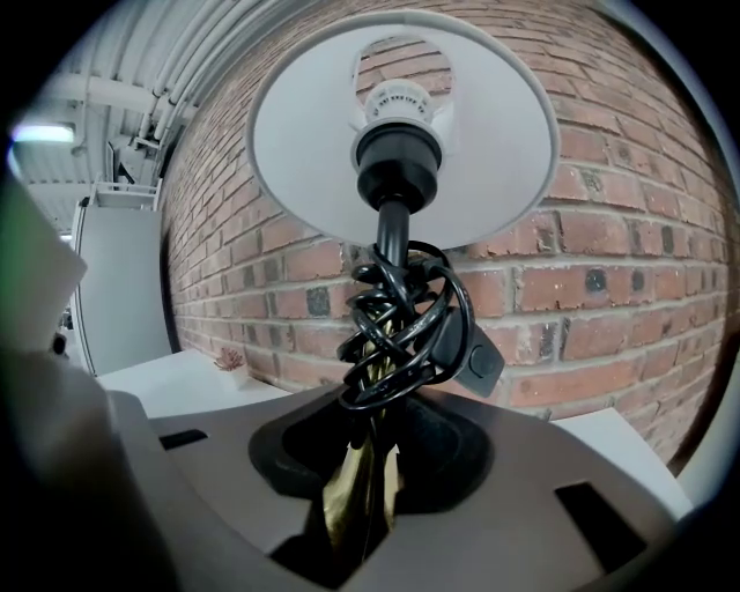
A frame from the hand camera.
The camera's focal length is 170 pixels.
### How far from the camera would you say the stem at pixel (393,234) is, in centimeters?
Looks like 9 cm.

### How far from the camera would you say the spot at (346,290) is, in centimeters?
Looks like 22 cm.

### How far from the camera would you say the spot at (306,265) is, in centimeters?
Looks like 24 cm.

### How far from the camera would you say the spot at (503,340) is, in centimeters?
Looks like 16 cm.

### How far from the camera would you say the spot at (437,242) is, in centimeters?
Looks like 15 cm.

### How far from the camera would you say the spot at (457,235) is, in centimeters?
Looks like 14 cm.

